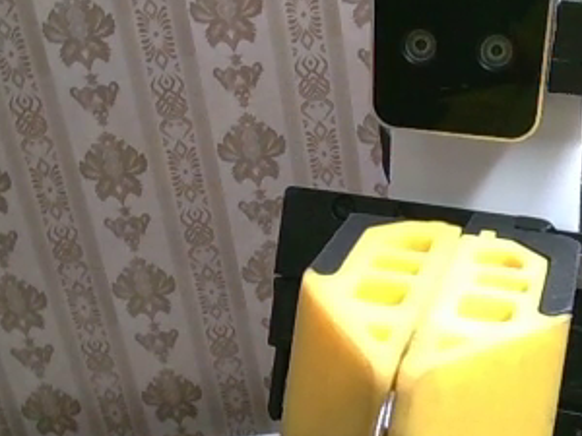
[INFO] nearer to lens (the spot at pixel 284,6 / the spot at pixel 196,378): spot at pixel 284,6
[INFO] the spot at pixel 497,378 z-depth (cm): 11.8
[INFO] spatial distance the spot at pixel 536,386 to the spot at pixel 396,55 (cm): 8.9
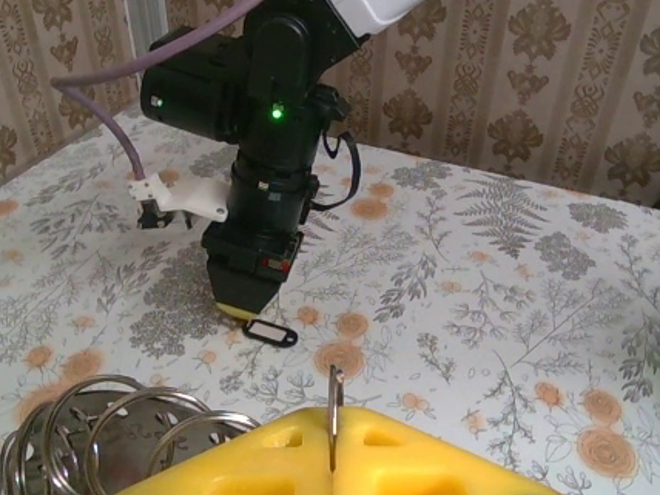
[INFO] nearer to lens (the spot at pixel 30,93 / the table at 515,279): table at 515,279
[INFO] the spot at pixel 208,185 z-depth (cm): 46.7
[INFO] spatial distance the spot at pixel 252,94 to the table at 515,279 (cm): 31.9
